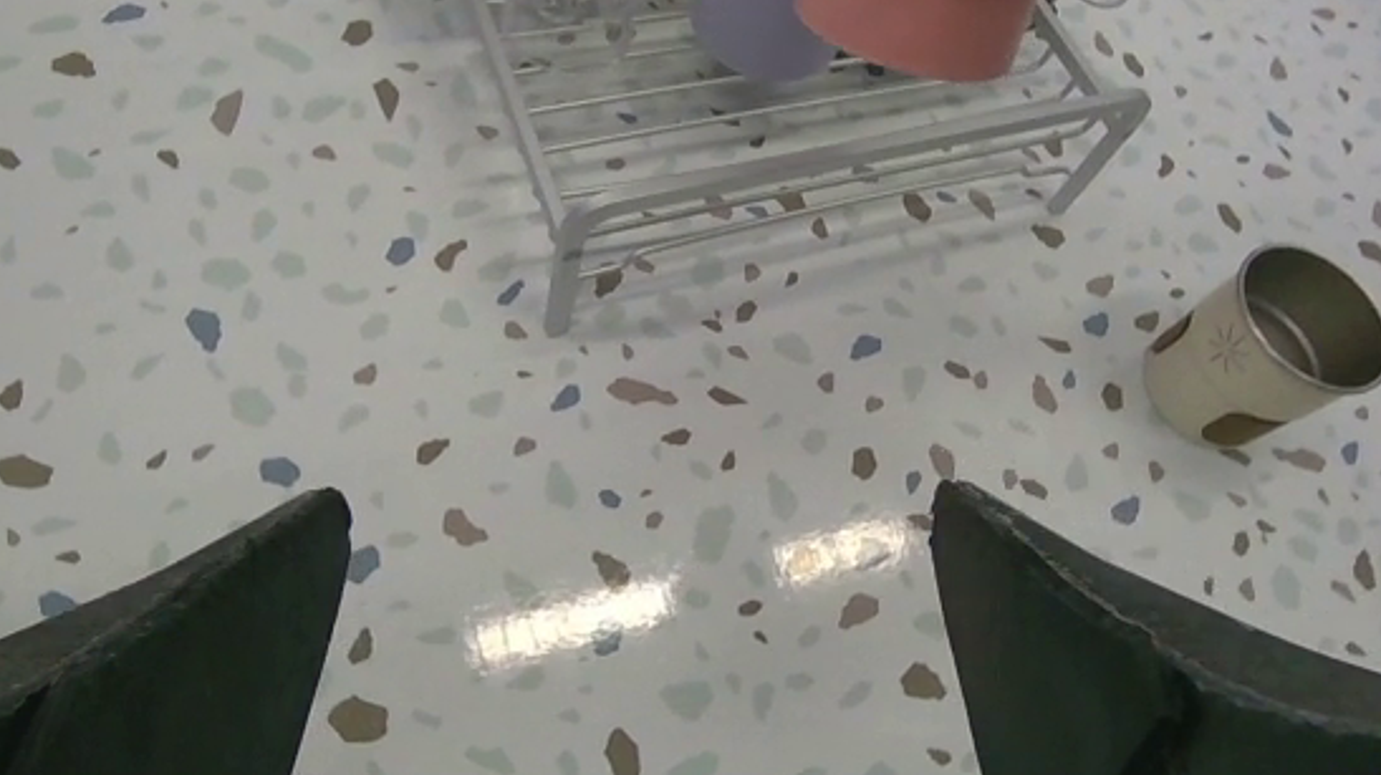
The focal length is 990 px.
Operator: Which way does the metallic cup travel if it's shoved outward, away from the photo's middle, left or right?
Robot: Right.
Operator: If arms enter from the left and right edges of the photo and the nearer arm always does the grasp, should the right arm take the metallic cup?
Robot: Yes.
